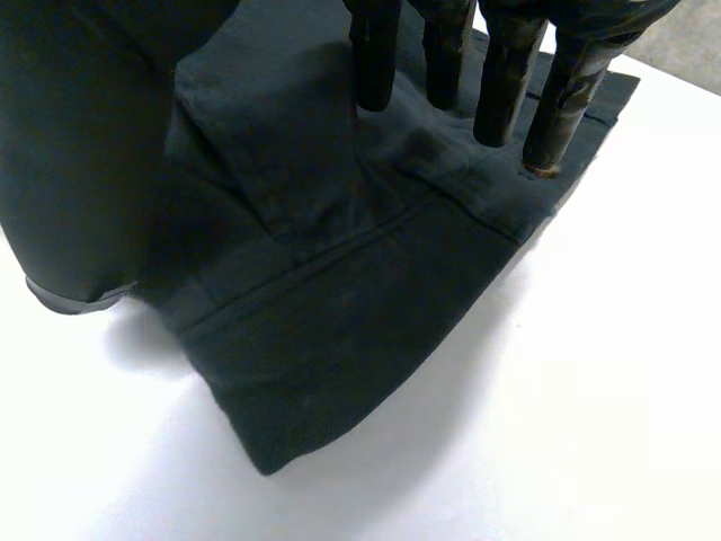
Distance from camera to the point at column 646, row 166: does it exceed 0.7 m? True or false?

false

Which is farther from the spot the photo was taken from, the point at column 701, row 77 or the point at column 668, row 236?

the point at column 701, row 77

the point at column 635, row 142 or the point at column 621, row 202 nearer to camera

the point at column 621, row 202

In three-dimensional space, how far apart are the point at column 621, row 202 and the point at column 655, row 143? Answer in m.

0.128 m

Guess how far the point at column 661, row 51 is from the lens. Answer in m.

0.588 m

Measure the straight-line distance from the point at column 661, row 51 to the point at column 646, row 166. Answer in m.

0.423 m

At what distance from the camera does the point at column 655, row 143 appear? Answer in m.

0.336 m

